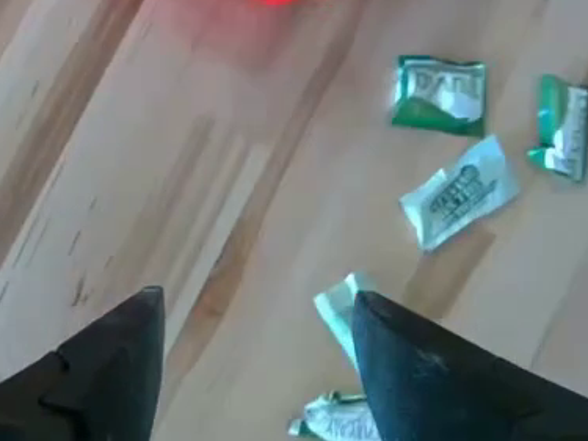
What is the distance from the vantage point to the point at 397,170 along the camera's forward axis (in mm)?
266

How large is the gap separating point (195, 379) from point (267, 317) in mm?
46

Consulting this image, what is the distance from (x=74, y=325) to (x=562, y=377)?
25.6cm

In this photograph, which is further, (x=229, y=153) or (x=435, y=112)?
(x=435, y=112)

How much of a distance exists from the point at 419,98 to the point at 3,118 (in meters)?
0.199

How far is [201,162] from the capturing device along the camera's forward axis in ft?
0.787

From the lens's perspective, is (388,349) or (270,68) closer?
(388,349)

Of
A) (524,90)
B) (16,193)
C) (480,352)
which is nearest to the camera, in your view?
(480,352)

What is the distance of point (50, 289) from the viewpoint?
0.221m

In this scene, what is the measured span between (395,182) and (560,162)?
3.40 inches

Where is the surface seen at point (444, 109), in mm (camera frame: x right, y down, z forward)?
(74, -56, 268)

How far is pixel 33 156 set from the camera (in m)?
0.219

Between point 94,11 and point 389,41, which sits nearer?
point 94,11

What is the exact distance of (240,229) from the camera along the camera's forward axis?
24.5cm

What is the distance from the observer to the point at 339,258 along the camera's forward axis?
0.258 meters

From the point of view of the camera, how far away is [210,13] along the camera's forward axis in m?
0.241

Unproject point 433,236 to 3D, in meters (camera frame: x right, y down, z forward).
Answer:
(0.069, 0.008, 0.269)

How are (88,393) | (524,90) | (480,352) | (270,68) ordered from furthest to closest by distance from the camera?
(524,90) → (270,68) → (480,352) → (88,393)

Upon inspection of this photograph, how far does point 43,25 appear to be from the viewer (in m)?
0.220

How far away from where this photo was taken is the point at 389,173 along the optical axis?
0.871 ft

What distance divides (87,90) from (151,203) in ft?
0.198

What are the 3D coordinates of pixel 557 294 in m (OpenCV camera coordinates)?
(0.139, 0.039, 0.291)

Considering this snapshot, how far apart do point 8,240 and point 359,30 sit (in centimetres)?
19.8
